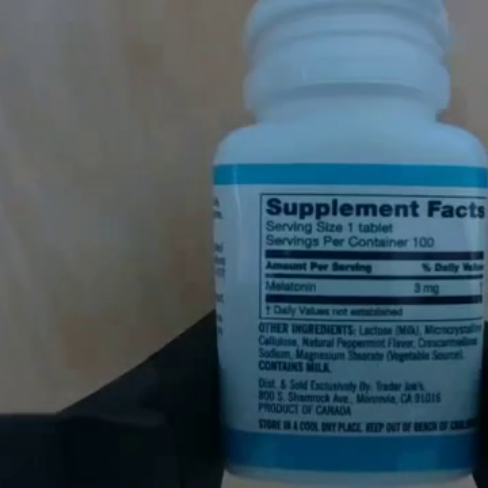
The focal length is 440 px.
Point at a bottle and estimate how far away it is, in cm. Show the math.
Pixel: (350, 202)
Edges: (214, 243), (485, 243)
Size in pixels = 485 - 214 = 271 px
Real size ≈ 4.5 cm
Distance from the camera = focal length * real size / size in pixels = 440 * 4.5 / 271 = 7.3 cm
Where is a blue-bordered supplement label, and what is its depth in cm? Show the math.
Pixel: (353, 239)
Edges: (218, 318), (483, 318)
Size in pixels = 483 - 218 = 265 px
Real size ≈ 4.3 cm
Distance from the camera = focal length * real size / size in pixels = 440 * 4.3 / 265 = 7.1 cm
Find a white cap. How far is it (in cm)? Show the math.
Pixel: (319, 41)
Edges: (250, 55), (443, 55)
Size in pixels = 443 - 250 = 193 px
Real size ≈ 3.5 cm
Distance from the camera = focal length * real size / size in pixels = 440 * 3.5 / 193 = 8.0 cm
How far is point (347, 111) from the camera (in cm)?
7.1
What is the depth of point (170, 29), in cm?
11.5
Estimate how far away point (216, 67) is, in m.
0.117
